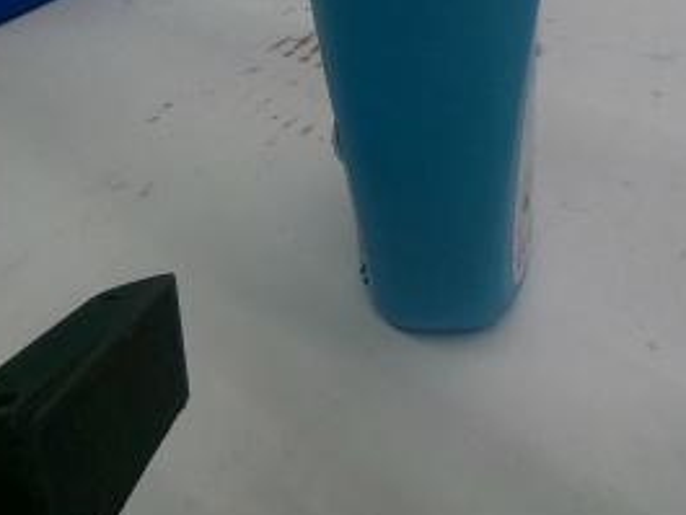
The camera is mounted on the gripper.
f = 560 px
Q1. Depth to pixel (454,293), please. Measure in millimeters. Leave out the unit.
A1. 143

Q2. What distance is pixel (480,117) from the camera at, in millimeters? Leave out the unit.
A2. 109

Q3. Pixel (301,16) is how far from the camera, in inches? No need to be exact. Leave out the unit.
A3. 12

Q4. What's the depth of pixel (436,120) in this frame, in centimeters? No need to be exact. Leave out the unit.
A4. 11

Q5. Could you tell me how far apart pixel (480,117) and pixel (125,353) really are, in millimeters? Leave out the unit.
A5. 76

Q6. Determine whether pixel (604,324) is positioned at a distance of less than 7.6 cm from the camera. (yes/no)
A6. no

